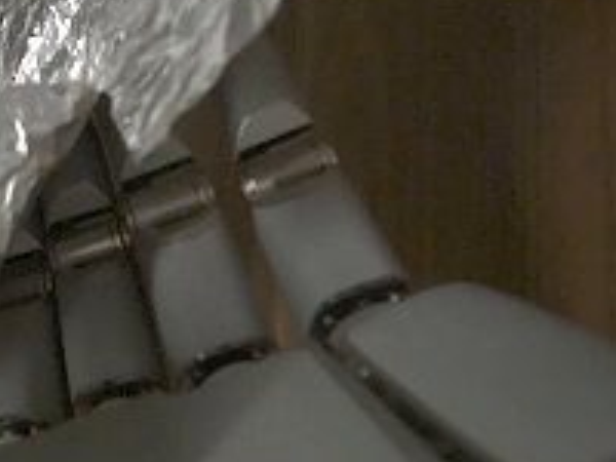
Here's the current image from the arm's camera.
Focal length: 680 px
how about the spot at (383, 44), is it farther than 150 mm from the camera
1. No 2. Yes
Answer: 2
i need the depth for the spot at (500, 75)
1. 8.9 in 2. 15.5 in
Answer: 1
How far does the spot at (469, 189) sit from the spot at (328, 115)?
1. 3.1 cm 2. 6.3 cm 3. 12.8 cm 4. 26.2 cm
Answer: 2
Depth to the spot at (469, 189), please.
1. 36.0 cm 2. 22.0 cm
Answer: 2
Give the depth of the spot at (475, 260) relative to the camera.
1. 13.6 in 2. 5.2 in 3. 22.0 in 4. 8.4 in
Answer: 4
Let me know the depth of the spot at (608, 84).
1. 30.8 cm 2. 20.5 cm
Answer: 2
